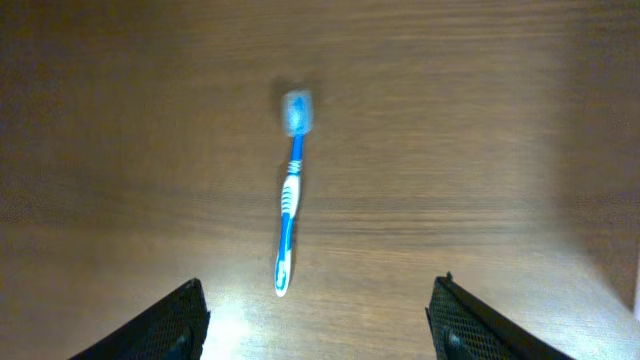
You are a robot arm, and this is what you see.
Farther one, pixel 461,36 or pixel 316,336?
Pixel 316,336.
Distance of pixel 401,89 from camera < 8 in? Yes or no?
No.
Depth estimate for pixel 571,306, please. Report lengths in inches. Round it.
Roughly 10 in.
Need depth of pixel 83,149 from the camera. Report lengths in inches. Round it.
Roughly 14 in.
